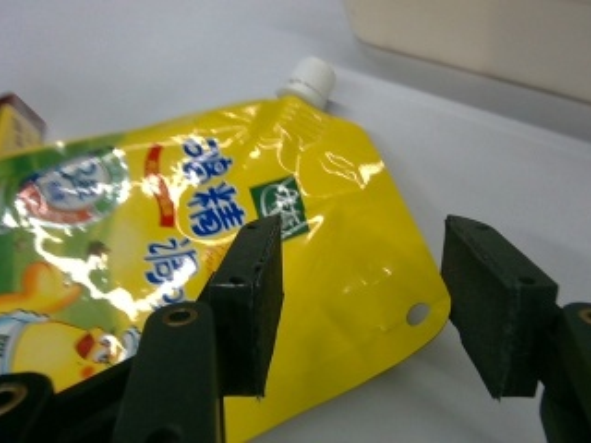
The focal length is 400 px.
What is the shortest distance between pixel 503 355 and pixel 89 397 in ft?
0.230

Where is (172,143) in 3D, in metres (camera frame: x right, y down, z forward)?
(-0.054, -0.035, 0.182)

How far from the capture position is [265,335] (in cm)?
8.0

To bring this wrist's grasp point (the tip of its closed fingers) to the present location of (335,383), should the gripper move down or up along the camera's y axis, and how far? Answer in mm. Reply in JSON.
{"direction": "down", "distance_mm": 40}

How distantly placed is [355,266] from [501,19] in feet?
0.340

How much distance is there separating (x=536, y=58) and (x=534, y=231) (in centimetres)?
6.6

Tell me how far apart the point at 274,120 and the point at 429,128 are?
0.068 meters

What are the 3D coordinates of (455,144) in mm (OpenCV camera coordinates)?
(67, -32, 163)

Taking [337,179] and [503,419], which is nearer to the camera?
[503,419]

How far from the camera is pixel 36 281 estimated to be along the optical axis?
0.151 metres

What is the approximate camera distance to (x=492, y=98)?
0.171 meters

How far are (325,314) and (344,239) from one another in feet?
0.093

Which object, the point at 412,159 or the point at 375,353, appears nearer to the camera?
the point at 375,353

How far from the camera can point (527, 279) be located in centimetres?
6.8

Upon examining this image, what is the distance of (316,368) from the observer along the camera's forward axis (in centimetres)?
12.3

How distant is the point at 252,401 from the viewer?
0.405 feet

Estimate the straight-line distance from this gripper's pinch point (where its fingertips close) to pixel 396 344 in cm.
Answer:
3.3

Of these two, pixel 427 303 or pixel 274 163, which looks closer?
pixel 427 303

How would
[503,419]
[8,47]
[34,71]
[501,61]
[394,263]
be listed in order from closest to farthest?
[503,419]
[394,263]
[501,61]
[34,71]
[8,47]

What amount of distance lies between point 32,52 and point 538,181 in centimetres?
32.9

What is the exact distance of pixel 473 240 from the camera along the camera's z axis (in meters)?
0.084

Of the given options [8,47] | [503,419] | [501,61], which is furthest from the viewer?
[8,47]

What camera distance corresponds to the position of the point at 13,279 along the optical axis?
5.92 inches

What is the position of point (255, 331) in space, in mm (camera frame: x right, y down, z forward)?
(-7, 20, 74)

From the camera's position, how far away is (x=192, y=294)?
14.6cm

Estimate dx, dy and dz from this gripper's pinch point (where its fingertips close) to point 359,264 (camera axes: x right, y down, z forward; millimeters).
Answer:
(4, 6, 25)

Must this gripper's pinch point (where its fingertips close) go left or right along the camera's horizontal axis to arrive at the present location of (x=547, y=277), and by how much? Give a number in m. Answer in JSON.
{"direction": "right", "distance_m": 0.027}
